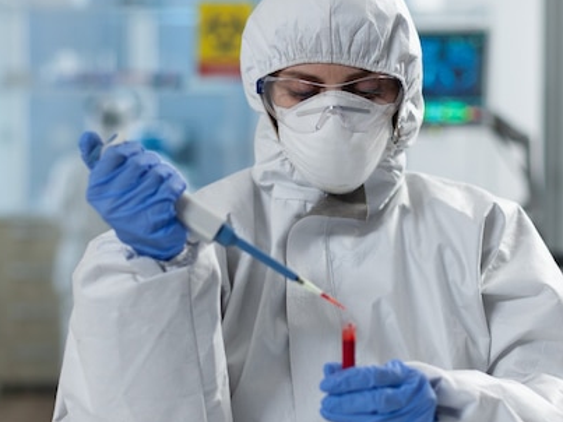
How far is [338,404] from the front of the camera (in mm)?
1048

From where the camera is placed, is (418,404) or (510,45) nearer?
(418,404)

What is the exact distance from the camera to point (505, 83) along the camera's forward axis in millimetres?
5758

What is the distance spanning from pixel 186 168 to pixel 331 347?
4.22 meters

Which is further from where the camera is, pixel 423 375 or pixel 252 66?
pixel 252 66

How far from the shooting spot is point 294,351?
1.32 meters

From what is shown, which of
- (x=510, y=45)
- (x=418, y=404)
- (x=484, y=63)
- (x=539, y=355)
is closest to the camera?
(x=418, y=404)

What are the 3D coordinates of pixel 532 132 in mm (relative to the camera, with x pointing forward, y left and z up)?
(5732, -1313, 412)

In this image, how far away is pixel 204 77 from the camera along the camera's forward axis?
17.7 feet

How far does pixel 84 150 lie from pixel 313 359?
1.25 ft

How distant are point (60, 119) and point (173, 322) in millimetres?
4527

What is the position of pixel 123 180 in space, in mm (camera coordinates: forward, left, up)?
(1105, 157, 30)

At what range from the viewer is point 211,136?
5.47m

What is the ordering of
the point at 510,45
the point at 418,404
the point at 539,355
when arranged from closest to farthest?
the point at 418,404, the point at 539,355, the point at 510,45

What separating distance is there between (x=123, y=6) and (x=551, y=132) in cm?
224

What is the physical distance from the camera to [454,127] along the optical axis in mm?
4949

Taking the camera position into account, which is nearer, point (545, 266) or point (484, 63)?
point (545, 266)

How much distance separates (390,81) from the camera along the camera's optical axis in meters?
1.39

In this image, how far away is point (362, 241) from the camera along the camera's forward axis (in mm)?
1358

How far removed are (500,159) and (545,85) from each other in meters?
0.92

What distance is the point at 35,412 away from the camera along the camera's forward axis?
498 centimetres

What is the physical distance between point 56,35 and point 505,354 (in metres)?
4.56

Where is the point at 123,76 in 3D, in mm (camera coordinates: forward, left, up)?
(5406, 770, 658)
